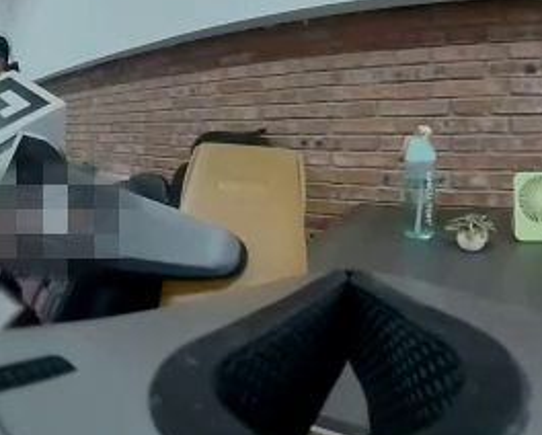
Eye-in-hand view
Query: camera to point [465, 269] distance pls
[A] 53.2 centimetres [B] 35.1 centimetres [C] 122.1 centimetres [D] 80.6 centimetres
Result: [A]
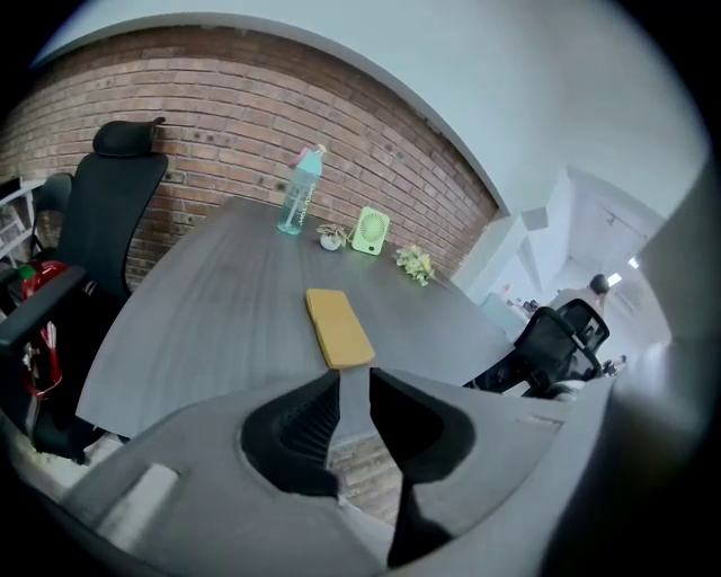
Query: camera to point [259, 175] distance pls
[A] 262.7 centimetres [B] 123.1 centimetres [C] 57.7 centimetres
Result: [C]
